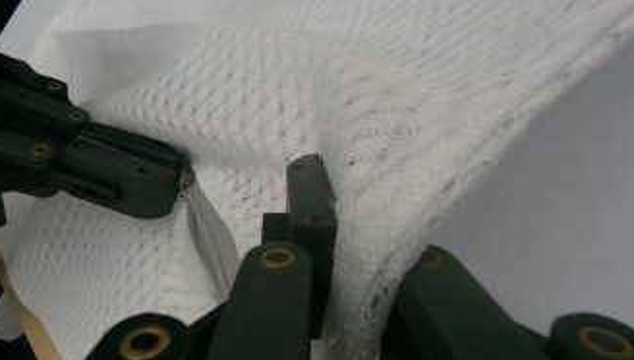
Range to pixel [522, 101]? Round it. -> Roughly 9 centimetres.
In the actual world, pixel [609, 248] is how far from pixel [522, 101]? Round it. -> Roughly 6 centimetres.
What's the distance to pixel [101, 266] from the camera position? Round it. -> Roughly 20 centimetres.
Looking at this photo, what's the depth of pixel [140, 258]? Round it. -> Roughly 19 centimetres.
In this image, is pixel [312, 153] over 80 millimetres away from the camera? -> Yes.
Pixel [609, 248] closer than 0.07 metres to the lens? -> No.
